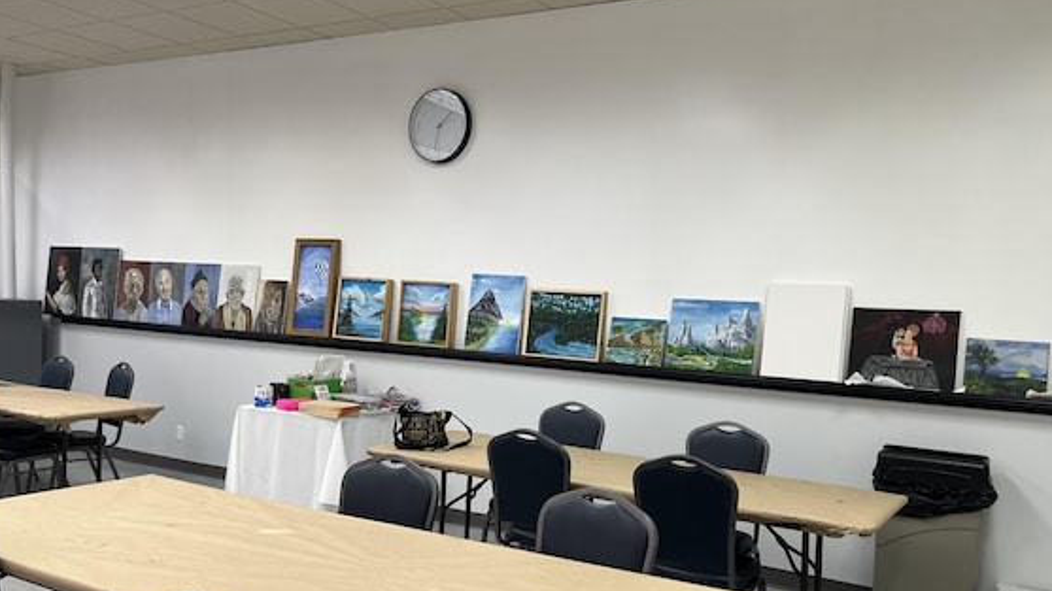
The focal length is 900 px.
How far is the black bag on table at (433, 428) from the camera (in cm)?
436.3
